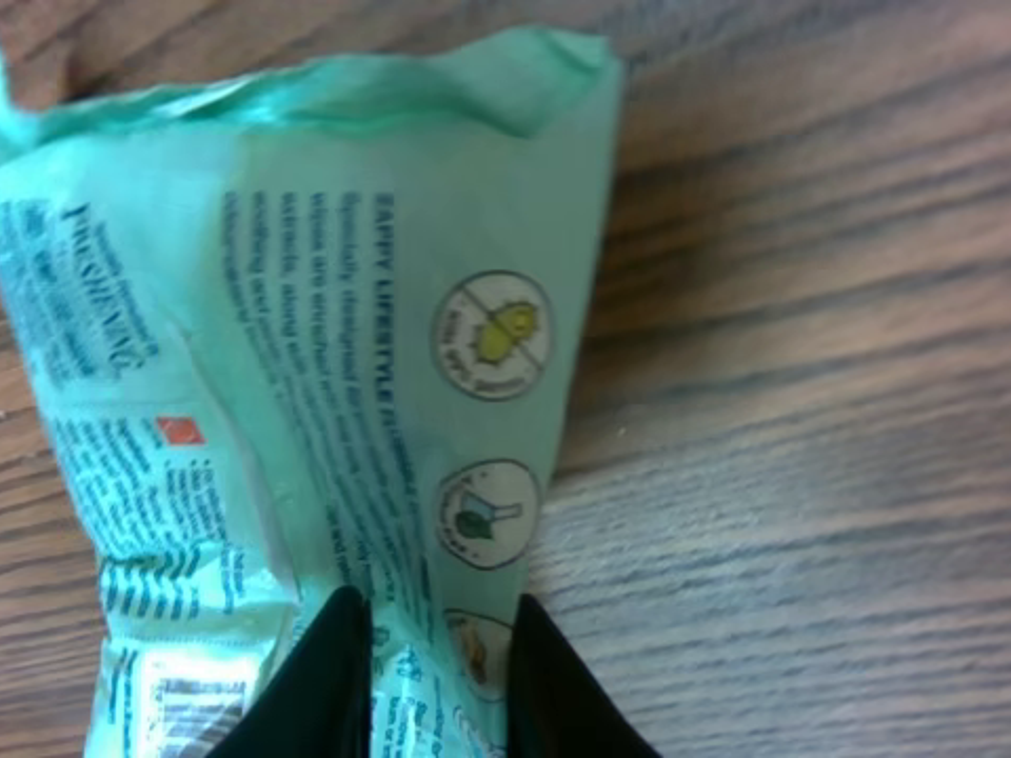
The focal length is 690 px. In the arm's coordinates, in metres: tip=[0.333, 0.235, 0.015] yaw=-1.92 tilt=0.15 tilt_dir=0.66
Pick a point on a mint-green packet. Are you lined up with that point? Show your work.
Mint-green packet: pixel (289, 243)
Going straight down, the gripper lands at: (454, 626)
Error right in the picture: about -0.017 m
Error up in the picture: about 0.053 m
Picture right, in the arm's axes = (cos(yaw), sin(yaw)) = (cos(-1.92), sin(-1.92)) = (-0.342, -0.940)
Picture up, in the arm's axes = (-sin(yaw), cos(yaw)) = (0.940, -0.342)
Move = error right * picture right + error up * picture up = -0.017 * (-0.342, -0.940) + 0.053 * (0.940, -0.342) = (0.056, -0.002) m
New position = tip + move = (0.333, 0.235) + (0.056, -0.002) = (0.389, 0.233) m
Length of the move = sqrt(0.056^2 + (-0.002)^2) = 0.056 m
Lined up (within 0.02 m)? 0.056 >= 0.02, so no
